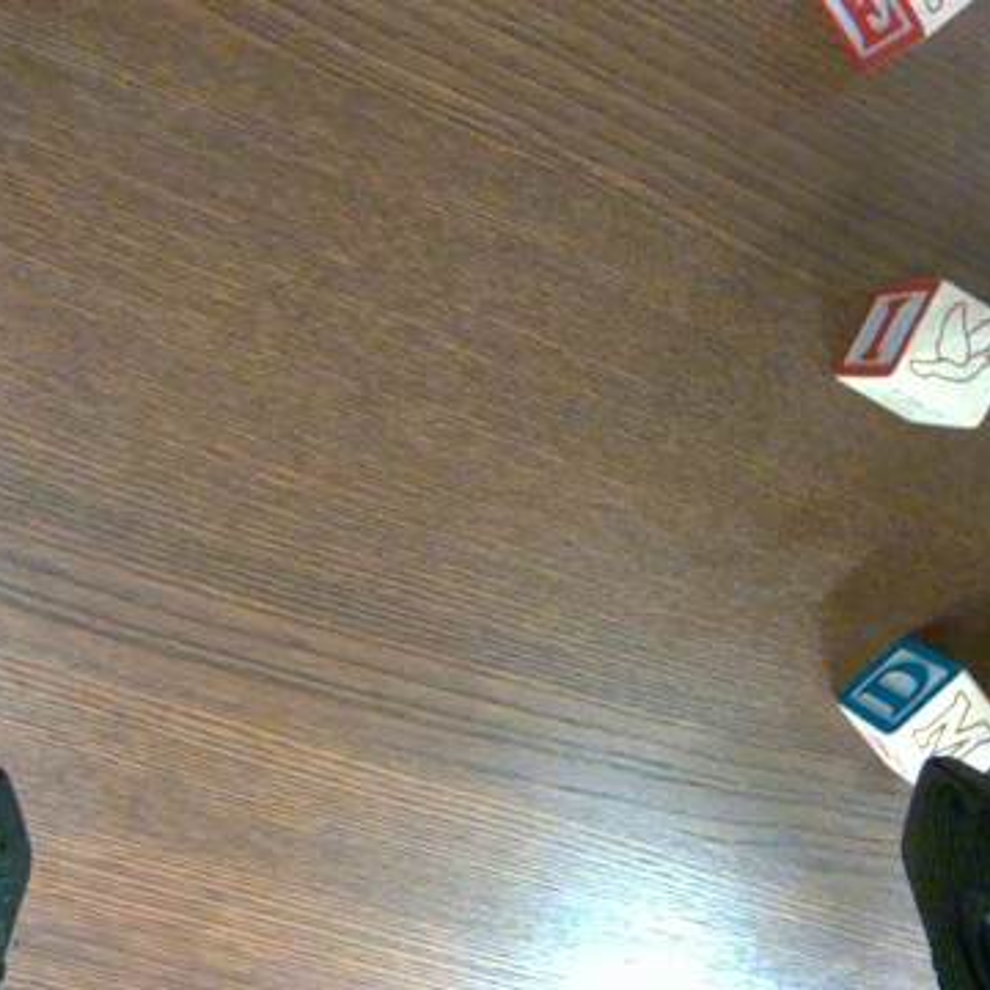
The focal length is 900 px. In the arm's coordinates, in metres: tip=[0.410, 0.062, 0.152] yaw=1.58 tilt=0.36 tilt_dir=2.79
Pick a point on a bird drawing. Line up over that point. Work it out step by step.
Bird drawing: at (969, 342)
Spot straight below the gripper: (391, 549)
Error right in the picture ~ 0.153 m
Error up in the picture ~ 0.060 m
Picture right, in the arm's axes = (cos(yaw), sin(yaw)) = (cos(1.58), sin(1.58)) = (-0.009, 1.000)
Picture up, in the arm's axes = (-sin(yaw), cos(yaw)) = (-1.000, -0.009)
Move = error right * picture right + error up * picture up = 0.153 * (-0.009, 1.000) + 0.060 * (-1.000, -0.009) = (-0.061, 0.152) m
Goal = tip + move = (0.410, 0.062) + (-0.061, 0.152) = (0.349, 0.214) m
Length of the move = sqrt((-0.061)**2 + 0.152**2) = 0.164 m
Already lined up (within 0.02 m)? 0.164 >= 0.02, so no
